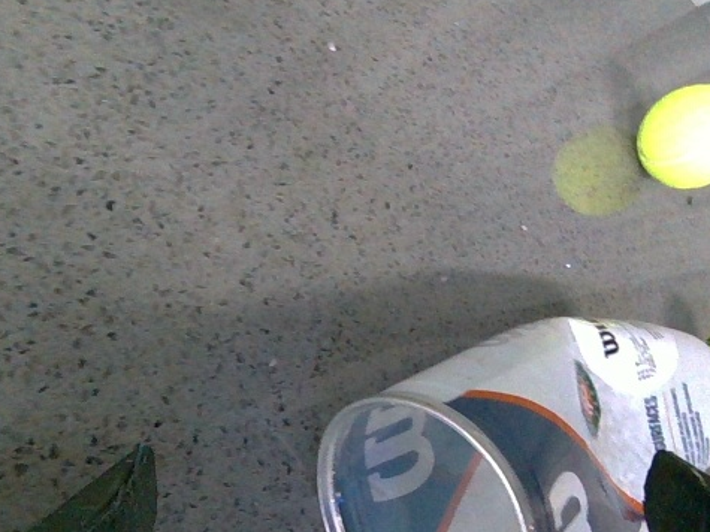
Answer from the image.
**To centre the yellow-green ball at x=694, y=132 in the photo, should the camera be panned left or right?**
Right.

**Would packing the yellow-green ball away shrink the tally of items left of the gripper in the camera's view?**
No.

